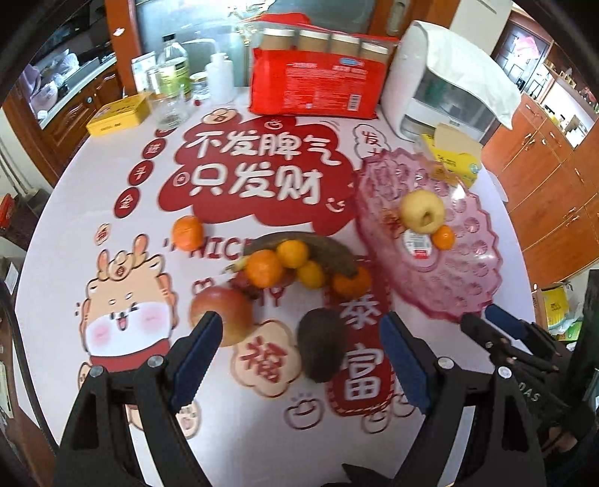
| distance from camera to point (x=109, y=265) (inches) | 10.1 |
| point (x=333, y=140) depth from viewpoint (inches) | 16.1 |
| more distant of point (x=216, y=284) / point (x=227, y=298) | point (x=216, y=284) |
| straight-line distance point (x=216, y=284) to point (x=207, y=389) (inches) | 5.1 |
